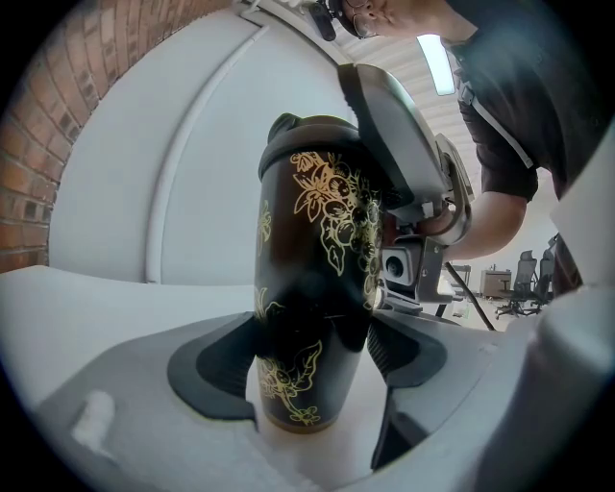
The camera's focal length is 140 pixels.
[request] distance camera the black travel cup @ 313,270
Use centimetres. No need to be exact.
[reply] Approximately 7cm
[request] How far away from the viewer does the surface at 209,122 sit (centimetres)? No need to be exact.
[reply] Approximately 36cm
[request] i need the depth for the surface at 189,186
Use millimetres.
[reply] Approximately 355mm
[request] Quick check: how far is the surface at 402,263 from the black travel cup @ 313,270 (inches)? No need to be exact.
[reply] Approximately 3in
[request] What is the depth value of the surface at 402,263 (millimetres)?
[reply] Approximately 98mm
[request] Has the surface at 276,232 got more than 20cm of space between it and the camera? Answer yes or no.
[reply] No
